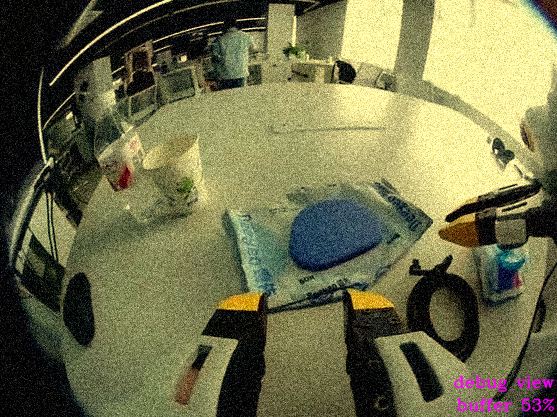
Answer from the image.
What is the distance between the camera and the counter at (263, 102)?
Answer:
536 mm.
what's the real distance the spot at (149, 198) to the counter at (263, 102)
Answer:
449 mm.
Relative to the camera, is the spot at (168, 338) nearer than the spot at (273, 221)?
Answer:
Yes.
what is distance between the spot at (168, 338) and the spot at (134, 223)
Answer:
172 mm.
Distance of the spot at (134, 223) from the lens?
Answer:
219 mm.
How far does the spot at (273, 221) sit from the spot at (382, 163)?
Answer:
228 mm.
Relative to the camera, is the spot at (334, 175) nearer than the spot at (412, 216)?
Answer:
No.
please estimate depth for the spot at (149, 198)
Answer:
253 mm.
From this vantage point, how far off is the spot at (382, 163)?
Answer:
294 mm.
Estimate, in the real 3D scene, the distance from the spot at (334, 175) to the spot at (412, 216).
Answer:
127 mm.
